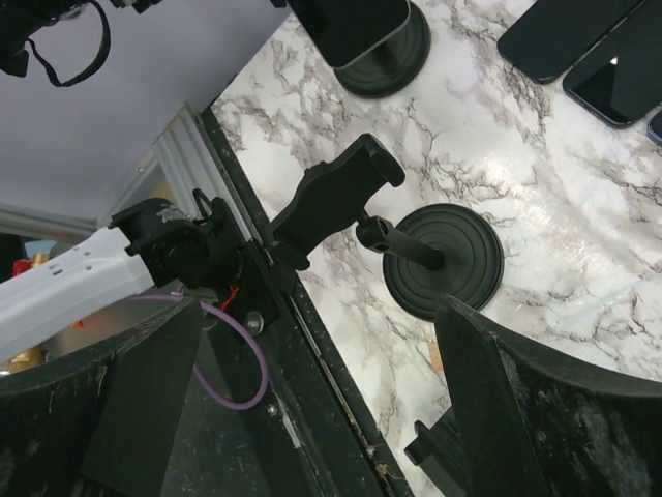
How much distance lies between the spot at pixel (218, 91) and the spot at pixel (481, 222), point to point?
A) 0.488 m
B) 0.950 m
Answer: A
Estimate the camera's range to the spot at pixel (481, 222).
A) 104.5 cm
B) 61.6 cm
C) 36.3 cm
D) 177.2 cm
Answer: C
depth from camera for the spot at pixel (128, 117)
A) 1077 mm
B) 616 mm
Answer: B
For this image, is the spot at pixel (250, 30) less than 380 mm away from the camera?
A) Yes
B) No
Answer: B
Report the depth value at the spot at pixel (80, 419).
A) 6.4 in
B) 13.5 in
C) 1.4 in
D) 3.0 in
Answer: D
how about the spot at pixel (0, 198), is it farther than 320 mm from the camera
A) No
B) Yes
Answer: B
